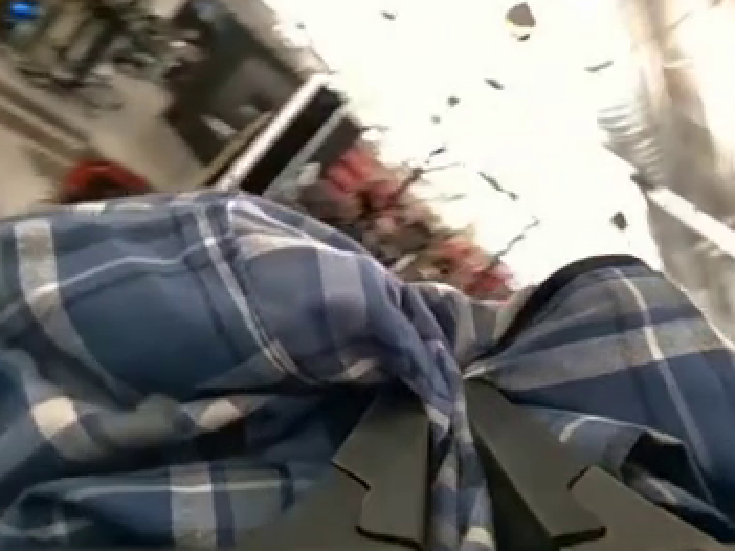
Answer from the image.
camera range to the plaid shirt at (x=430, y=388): 9.5 cm.
